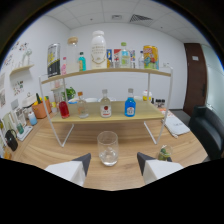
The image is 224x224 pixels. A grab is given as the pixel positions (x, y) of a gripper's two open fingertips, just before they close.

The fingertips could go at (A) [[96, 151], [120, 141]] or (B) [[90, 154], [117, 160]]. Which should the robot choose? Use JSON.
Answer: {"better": "A", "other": "misses"}

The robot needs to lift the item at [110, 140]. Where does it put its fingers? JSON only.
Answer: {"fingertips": [[94, 145], [120, 143]]}

